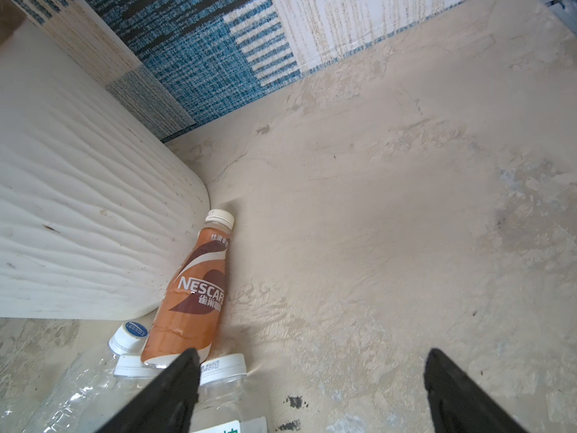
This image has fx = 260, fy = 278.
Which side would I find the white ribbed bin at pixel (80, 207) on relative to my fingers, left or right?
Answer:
To line up with the white ribbed bin at pixel (80, 207), the gripper must shift left.
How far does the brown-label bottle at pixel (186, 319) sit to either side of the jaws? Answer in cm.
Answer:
The left/right gap between the gripper fingers and the brown-label bottle at pixel (186, 319) measures 11.6cm left.
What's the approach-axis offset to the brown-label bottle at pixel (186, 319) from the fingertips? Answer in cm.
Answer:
Projected onto the approach axis, the distance from the fingertips to the brown-label bottle at pixel (186, 319) comes to 11.5cm.
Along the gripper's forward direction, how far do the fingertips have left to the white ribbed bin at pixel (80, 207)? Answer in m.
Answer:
The forward offset of the white ribbed bin at pixel (80, 207) from the gripper's fingertips along the gripper's axis is 0.131m.
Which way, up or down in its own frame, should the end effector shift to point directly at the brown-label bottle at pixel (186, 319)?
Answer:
To aim directly at the brown-label bottle at pixel (186, 319), the end effector must shift, in its own frame, down.
